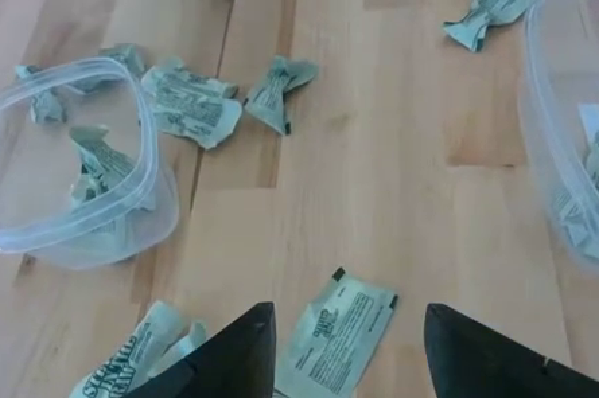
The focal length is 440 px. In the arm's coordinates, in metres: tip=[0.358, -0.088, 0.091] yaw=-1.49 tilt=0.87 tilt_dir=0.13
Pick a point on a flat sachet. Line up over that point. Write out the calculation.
Flat sachet: pixel (335, 343)
Going straight down, the gripper lands at: (348, 389)
Gap right in the image ≈ -0.005 m
Gap up in the image ≈ 0.018 m
Image right, in the arm's axes = (cos(yaw), sin(yaw)) = (cos(-1.49), sin(-1.49)) = (0.081, -0.997)
Image up, in the arm's axes = (-sin(yaw), cos(yaw)) = (0.997, 0.081)
Move = gap right × image right + gap up × image up = -0.005 × (0.081, -0.997) + 0.018 × (0.997, 0.081) = (0.018, 0.006) m
Target = tip + move = (0.358, -0.088) + (0.018, 0.006) = (0.376, -0.082) m
Length of the move = √(0.018² + 0.006²) = 0.019 m
Lined up already (within 0.02 m)? 0.019 < 0.02, so yes
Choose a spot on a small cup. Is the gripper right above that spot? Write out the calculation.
Small cup: pixel (66, 162)
Going straight down, the gripper lands at: (348, 389)
Gap right in the image ≈ -0.157 m
Gap up in the image ≈ 0.128 m
Image right, in the arm's axes = (cos(yaw), sin(yaw)) = (cos(-1.49), sin(-1.49)) = (0.081, -0.997)
Image up, in the arm's axes = (-sin(yaw), cos(yaw)) = (0.997, 0.081)
Move = gap right × image right + gap up × image up = -0.157 × (0.081, -0.997) + 0.128 × (0.997, 0.081) = (0.115, 0.167) m
Target = tip + move = (0.358, -0.088) + (0.115, 0.167) = (0.473, 0.079) m
Length of the move = √(0.115² + 0.167²) = 0.203 m
Lined up (within 0.02 m)? 0.203 ≥ 0.02, so no
